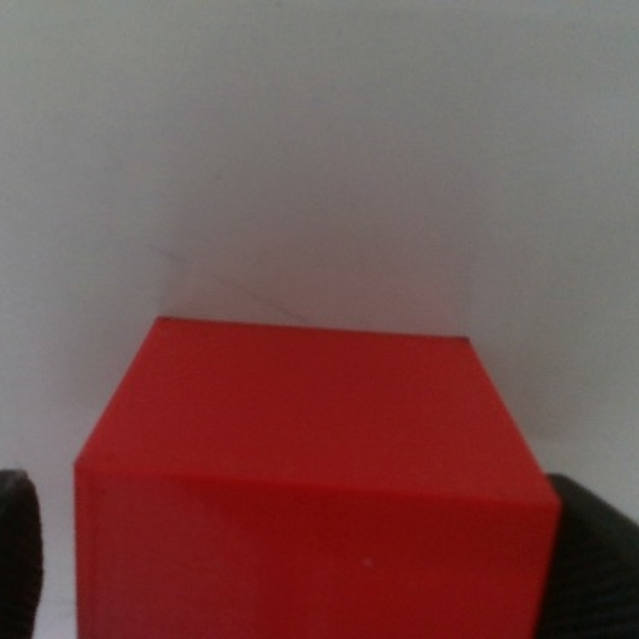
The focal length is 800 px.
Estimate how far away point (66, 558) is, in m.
0.15
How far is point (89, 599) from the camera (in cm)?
9.6
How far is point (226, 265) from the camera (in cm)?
13.1
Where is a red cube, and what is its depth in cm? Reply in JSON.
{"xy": [311, 480], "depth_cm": 9.0}
